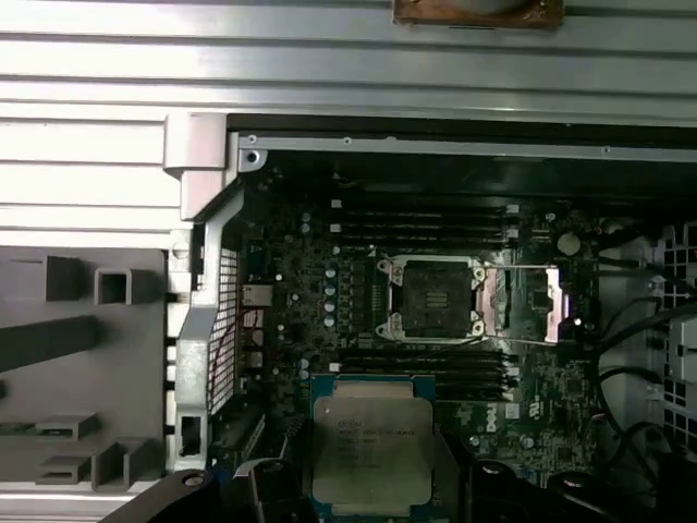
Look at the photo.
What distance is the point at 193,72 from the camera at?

396 millimetres

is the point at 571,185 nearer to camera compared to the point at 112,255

yep

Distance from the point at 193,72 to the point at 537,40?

321 millimetres

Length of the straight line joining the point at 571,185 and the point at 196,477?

315 millimetres

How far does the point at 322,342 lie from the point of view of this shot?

369 millimetres

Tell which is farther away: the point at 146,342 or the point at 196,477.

the point at 146,342

